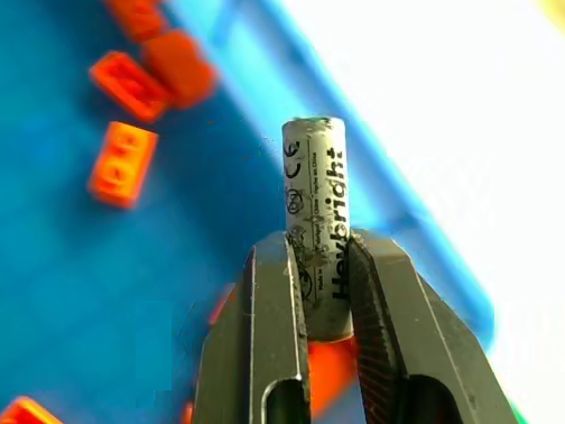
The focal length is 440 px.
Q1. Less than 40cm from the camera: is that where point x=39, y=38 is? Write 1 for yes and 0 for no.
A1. 1

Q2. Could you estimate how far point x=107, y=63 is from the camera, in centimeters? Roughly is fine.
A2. I'd estimate 19cm.

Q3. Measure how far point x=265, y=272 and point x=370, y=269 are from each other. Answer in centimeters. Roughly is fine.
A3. About 2cm apart.

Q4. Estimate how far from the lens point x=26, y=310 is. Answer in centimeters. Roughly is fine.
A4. Depth: 16cm.

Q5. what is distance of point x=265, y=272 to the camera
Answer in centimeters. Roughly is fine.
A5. Roughly 8cm from the viewpoint.

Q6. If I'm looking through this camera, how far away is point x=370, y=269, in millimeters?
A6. The depth is 81mm.

